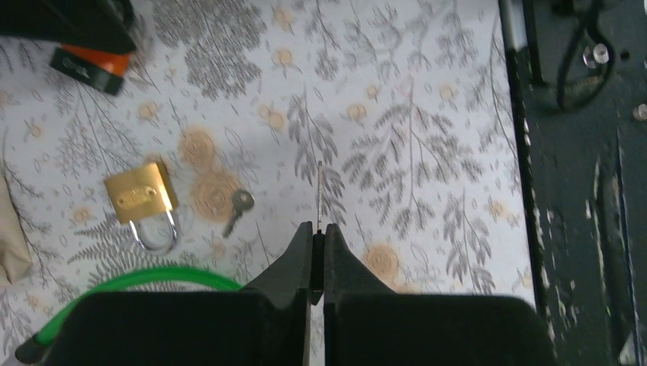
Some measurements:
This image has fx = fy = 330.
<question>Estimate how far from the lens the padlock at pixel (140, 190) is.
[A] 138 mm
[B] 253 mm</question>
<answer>B</answer>
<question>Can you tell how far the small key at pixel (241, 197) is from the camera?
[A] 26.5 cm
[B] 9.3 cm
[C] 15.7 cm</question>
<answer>A</answer>
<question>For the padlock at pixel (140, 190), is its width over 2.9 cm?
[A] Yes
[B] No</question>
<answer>A</answer>
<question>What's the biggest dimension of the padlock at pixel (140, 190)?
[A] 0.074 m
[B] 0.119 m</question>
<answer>A</answer>
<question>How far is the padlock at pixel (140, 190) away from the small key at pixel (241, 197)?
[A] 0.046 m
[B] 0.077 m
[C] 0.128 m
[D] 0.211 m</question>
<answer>B</answer>
